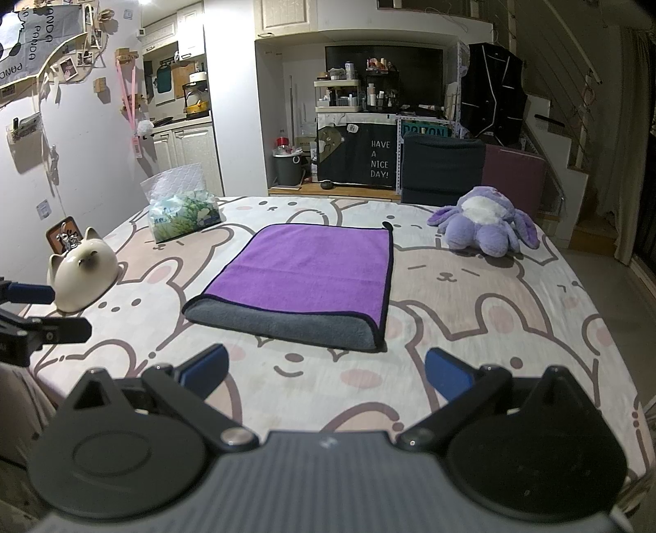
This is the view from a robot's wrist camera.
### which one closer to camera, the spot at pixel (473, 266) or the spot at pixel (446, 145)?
spot at pixel (473, 266)

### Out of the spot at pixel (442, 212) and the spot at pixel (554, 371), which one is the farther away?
spot at pixel (442, 212)

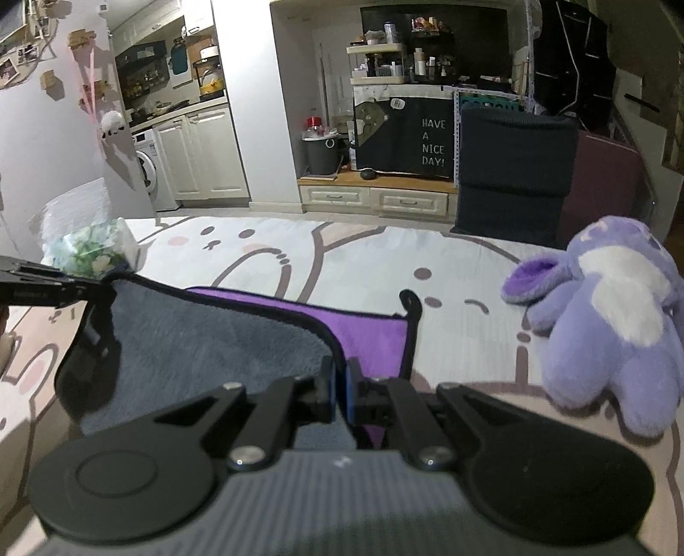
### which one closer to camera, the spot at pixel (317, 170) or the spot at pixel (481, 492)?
spot at pixel (481, 492)

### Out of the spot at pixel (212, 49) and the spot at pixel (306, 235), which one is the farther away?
spot at pixel (212, 49)

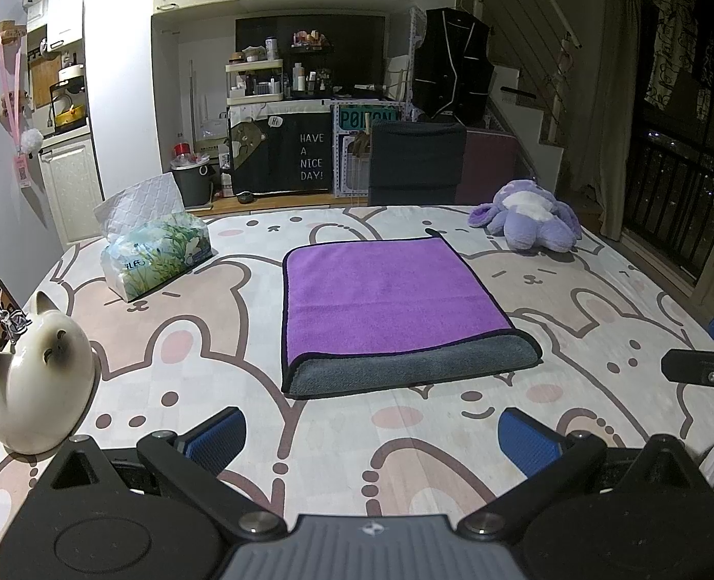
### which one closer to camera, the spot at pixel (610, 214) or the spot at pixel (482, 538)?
spot at pixel (482, 538)

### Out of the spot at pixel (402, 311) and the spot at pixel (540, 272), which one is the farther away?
spot at pixel (540, 272)

